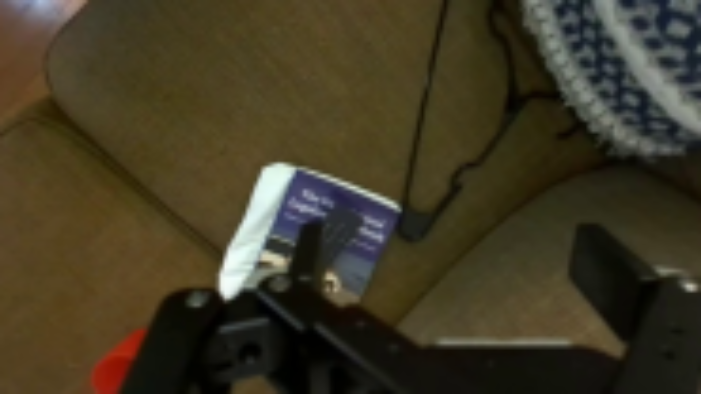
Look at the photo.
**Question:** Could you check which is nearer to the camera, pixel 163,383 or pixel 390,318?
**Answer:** Pixel 163,383.

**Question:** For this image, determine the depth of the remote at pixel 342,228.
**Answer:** ~62.8 cm.

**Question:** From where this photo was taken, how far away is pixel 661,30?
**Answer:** ~35.6 cm.

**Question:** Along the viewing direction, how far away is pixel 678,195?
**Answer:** ~55.8 cm.

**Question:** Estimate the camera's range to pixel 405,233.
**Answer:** ~65.0 cm.

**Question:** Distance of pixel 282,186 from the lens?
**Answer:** ~61.2 cm.

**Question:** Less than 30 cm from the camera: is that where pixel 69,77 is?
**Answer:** No.

